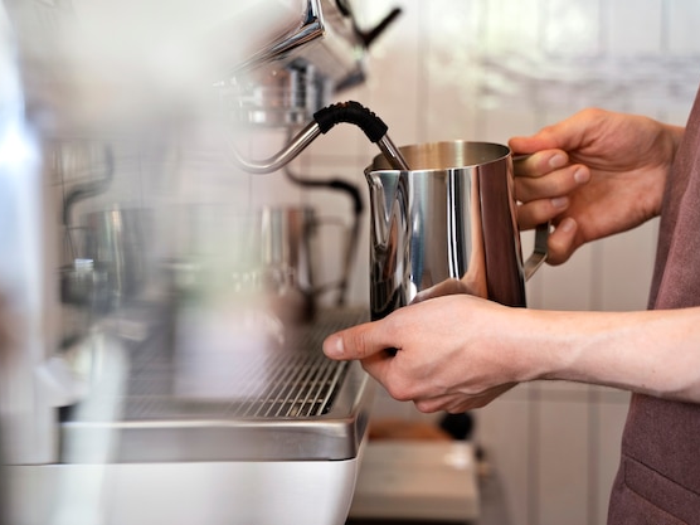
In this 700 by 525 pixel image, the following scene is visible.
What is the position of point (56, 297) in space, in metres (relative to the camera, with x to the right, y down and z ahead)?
(-0.15, 0.02, 0.42)

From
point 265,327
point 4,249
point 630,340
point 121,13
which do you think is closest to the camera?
point 4,249

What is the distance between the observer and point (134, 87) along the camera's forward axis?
457mm

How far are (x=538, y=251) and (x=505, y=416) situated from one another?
110cm

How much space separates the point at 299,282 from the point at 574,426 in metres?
0.94

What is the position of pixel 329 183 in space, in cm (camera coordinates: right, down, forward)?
(-3, -13, 142)

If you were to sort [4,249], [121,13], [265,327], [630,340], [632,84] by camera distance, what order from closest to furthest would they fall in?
[4,249]
[121,13]
[630,340]
[265,327]
[632,84]

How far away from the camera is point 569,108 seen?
70.6 inches

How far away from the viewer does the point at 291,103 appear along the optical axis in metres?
0.93

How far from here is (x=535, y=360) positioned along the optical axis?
62 cm

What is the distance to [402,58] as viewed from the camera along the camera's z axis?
181 centimetres

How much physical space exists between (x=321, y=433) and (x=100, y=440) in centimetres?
15

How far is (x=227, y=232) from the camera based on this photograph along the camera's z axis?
0.81m

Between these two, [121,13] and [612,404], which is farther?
[612,404]

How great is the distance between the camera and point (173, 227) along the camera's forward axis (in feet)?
1.84

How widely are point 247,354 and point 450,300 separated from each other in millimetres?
253

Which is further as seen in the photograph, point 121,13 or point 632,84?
point 632,84

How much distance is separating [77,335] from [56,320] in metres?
0.03

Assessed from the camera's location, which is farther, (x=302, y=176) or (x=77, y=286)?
(x=302, y=176)

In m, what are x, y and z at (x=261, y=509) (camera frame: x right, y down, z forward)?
(-0.06, 0.17, 0.58)

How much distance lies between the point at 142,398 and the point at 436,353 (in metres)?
0.21

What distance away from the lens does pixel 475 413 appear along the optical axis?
1.83m

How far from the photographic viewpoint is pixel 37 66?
40 cm
